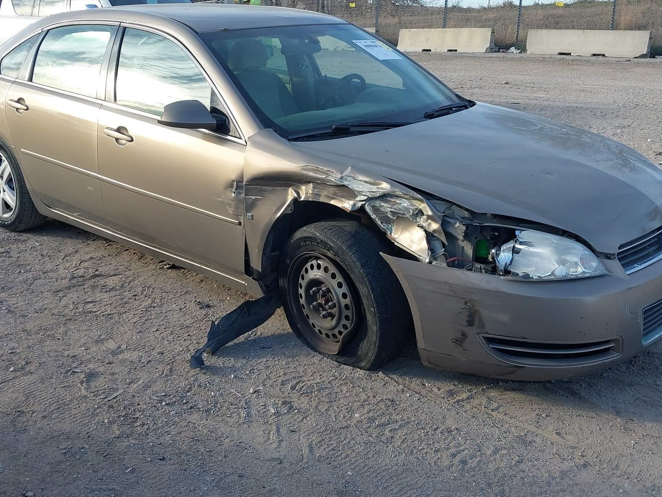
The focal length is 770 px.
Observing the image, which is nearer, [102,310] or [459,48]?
[102,310]

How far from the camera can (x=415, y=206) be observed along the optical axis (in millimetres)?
3345

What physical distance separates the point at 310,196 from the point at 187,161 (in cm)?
84

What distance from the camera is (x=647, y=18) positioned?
2186cm

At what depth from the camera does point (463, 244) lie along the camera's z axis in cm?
327

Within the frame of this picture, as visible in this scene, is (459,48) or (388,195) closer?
(388,195)

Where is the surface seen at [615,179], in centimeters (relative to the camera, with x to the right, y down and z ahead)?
(137, -33, 369)

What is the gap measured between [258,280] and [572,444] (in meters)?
1.70

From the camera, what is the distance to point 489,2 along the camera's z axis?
2446 centimetres

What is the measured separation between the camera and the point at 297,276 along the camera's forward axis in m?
3.83

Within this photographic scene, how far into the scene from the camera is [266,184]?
3.76 meters

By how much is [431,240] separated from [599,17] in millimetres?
21634

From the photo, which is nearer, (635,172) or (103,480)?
(103,480)

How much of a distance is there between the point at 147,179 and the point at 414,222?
5.67 feet

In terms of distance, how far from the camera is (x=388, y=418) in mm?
3390

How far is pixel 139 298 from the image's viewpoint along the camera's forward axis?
181 inches

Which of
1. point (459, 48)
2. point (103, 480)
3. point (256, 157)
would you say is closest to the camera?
point (103, 480)

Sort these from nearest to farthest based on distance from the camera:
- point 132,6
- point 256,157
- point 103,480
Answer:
point 103,480
point 256,157
point 132,6

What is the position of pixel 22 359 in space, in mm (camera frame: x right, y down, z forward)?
(-1547, 556, 3852)

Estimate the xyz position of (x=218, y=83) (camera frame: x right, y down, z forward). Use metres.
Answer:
(-0.60, -0.88, 4.05)

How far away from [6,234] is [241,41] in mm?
2609

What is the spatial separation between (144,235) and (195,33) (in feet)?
4.01

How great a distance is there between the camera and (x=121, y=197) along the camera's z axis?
4.52 metres
